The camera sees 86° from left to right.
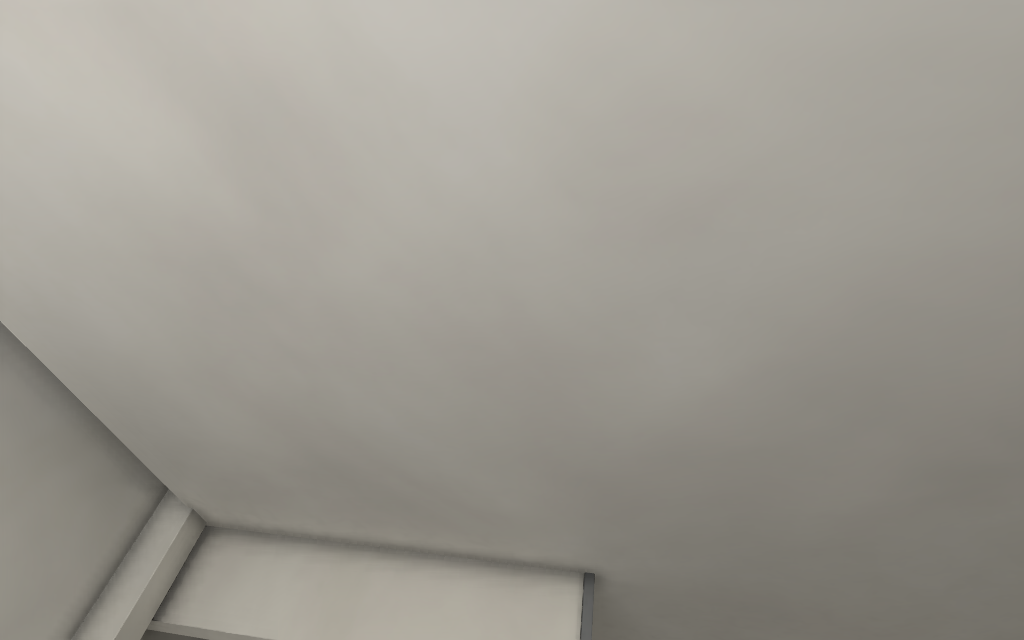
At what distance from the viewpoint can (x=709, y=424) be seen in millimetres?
521

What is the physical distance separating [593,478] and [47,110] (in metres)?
0.578

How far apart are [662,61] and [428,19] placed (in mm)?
132

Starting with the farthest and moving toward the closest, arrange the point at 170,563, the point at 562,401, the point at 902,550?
the point at 170,563 > the point at 902,550 > the point at 562,401

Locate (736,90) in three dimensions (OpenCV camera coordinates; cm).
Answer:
(12.6, -12.9, 31.0)

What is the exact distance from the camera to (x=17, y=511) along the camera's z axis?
26.05 inches

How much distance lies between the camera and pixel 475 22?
306 mm

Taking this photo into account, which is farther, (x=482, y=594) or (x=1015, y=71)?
(x=482, y=594)

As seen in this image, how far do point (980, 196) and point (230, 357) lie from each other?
2.050ft

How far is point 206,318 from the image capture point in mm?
527

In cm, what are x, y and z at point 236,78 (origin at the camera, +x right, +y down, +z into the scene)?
(-17.5, -15.3, 35.1)

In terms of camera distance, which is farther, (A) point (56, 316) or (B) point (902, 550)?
(B) point (902, 550)

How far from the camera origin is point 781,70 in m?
0.299

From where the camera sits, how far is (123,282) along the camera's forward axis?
1.670ft

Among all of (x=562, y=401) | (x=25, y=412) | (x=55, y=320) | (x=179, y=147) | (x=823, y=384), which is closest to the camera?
(x=179, y=147)

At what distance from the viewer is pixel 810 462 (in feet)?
1.763

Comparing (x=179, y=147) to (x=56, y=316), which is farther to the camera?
(x=56, y=316)

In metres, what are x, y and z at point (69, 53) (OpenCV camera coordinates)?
(-0.286, -0.172, 0.357)

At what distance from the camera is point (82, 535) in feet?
2.452

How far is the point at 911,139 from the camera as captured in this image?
1.028ft

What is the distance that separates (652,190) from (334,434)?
1.517 ft

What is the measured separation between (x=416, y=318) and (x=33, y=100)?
309 millimetres

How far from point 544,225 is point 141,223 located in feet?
1.091
